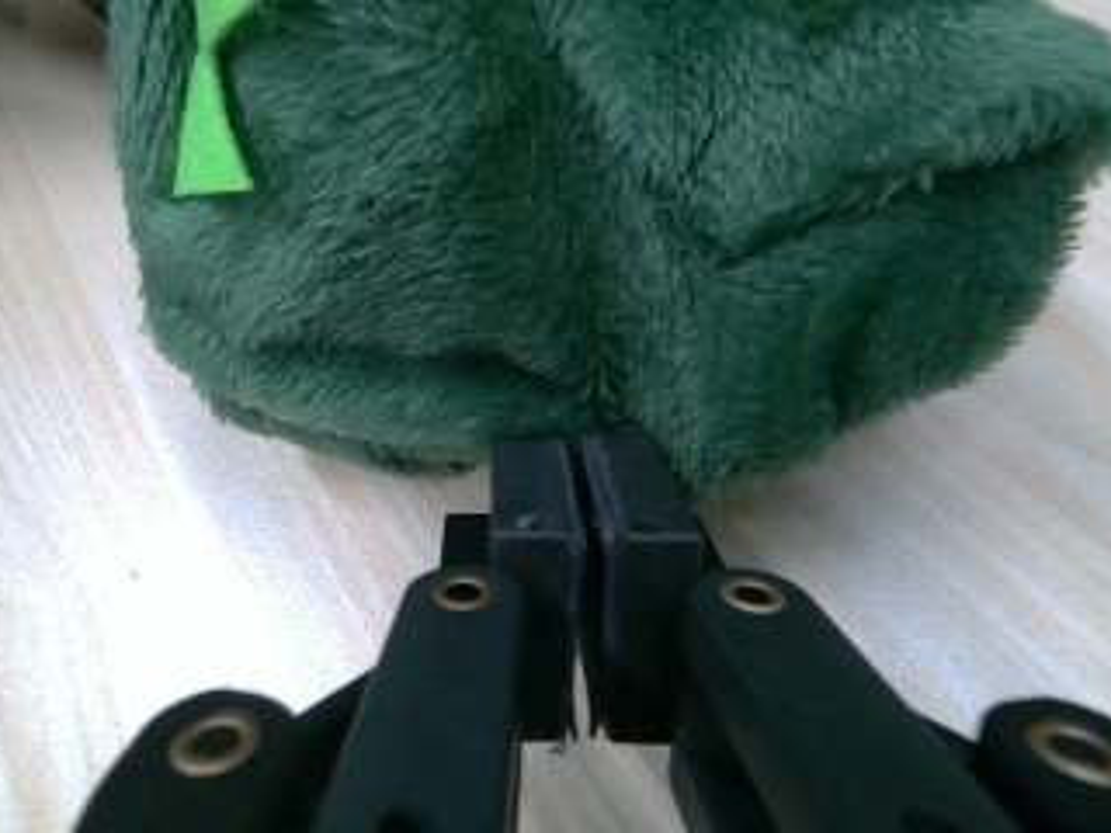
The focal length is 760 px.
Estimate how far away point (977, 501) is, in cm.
11.5
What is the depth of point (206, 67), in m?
0.09
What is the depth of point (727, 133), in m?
0.09
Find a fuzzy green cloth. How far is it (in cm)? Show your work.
Position in the image: (685, 216)
Edge pixels: (137, 246), (1067, 246)
Span in pixels = 1067 - 137 = 930 px
Actual span ~ 11.4 cm
Depth = focal length * actual span / span in pixels = 760 * 11.4 / 930 = 9.3 cm
